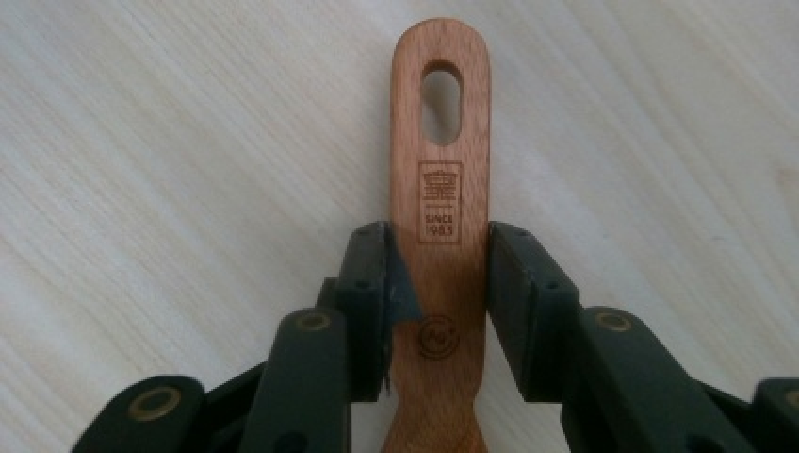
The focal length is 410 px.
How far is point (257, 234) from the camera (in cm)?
12.4
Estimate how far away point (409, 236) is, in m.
0.093
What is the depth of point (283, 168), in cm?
12.3
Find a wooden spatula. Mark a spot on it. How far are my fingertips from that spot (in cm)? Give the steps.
Where the fingertips would meet: at (431, 250), depth ~ 11.2 cm
Wooden spatula: at (440, 189), depth ~ 9.3 cm
Ahead = object depth - fingertip depth = 9.3 - 11.2 = -1.9 cm
Right of the fingertips ~ 0.0 cm
Down from the fingertips ~ -1.5 cm
Distance = sqrt(ahead**2 + right**2 + down**2) = sqrt((-1.9)**2 + 0.0**2 + (-1.5)**2) = 2.4 cm
